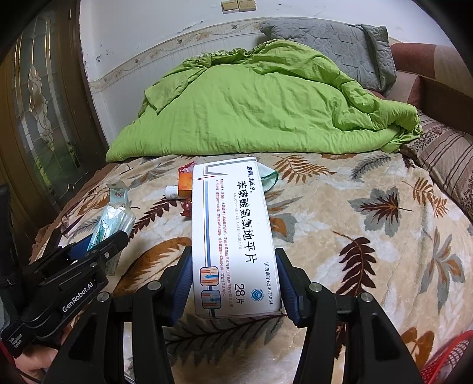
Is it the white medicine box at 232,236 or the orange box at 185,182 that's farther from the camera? orange box
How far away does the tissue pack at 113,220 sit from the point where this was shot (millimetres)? 164
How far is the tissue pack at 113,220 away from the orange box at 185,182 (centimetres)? 19.7
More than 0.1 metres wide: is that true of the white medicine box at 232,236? No.
